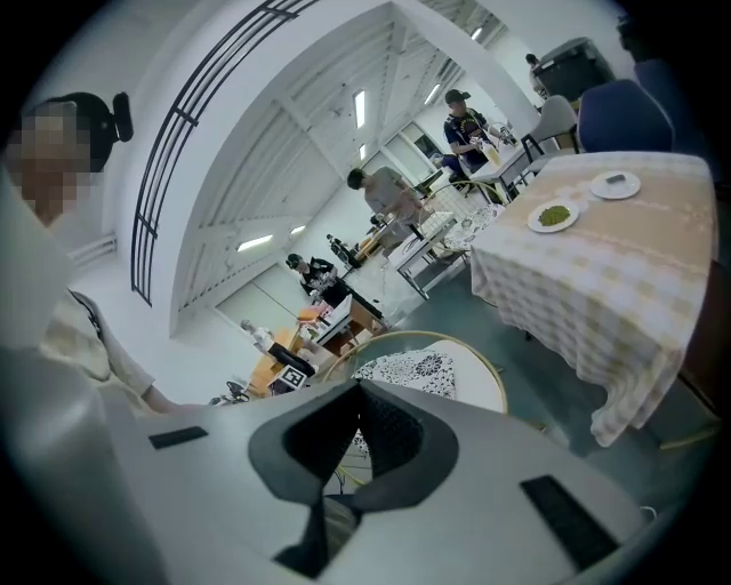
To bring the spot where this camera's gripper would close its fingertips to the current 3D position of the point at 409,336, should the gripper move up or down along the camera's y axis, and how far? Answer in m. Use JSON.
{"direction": "down", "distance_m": 0.308}

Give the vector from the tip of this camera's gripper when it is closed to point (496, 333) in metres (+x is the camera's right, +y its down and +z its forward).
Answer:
(0.817, 0.173, 0.764)

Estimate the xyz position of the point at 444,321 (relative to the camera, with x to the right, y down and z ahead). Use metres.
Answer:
(0.658, 0.207, 1.272)

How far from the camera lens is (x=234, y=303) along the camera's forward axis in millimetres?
3547

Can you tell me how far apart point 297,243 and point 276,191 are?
2071 millimetres

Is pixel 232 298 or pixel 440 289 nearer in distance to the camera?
pixel 440 289

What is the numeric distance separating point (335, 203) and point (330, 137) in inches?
85.13

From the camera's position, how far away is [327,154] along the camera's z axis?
2.88 m

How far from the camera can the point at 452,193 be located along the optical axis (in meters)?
3.29

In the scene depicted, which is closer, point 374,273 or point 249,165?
point 249,165

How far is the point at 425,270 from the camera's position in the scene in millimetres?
1729

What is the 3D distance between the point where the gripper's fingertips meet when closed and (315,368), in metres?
2.94

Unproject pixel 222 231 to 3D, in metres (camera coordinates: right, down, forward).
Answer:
(-2.043, -0.943, 2.054)

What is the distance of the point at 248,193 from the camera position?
6.946ft

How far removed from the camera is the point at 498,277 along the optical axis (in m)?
0.48

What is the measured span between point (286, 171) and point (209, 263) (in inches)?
82.15

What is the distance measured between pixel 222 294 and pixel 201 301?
21.33 inches

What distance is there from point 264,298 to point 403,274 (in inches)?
160.51

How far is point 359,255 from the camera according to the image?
4734mm

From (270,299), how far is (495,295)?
490.4 centimetres

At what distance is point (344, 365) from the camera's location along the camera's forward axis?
196.4 cm

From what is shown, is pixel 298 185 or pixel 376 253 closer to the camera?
pixel 298 185

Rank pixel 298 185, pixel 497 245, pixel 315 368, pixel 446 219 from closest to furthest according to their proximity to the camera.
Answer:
1. pixel 497 245
2. pixel 446 219
3. pixel 315 368
4. pixel 298 185

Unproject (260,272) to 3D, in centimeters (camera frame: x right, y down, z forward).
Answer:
(-278.3, -63.7, 439.7)

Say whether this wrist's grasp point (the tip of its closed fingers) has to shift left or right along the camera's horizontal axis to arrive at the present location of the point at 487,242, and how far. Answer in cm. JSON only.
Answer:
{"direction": "right", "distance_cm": 41.4}

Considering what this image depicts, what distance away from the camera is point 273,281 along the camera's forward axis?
15.056ft

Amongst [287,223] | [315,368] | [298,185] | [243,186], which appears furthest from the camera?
[287,223]
